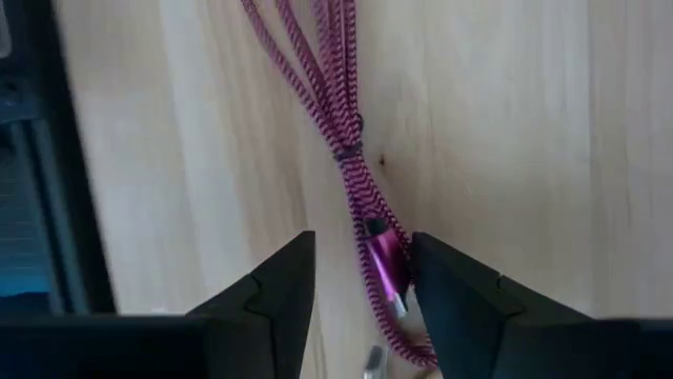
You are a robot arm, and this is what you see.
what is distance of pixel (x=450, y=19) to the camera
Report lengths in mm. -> 108
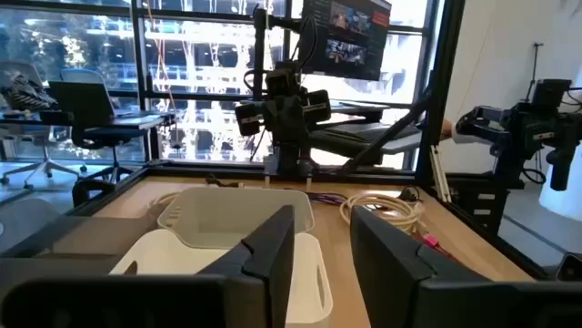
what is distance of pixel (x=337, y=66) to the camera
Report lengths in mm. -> 1251
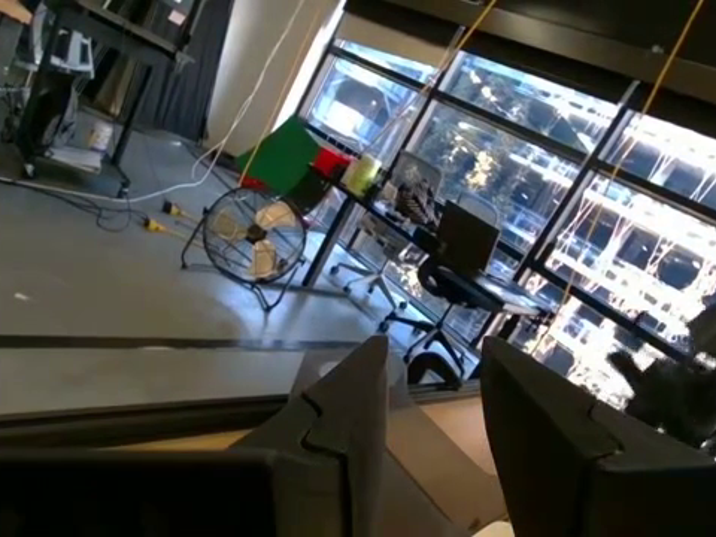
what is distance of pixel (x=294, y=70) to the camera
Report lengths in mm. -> 4840
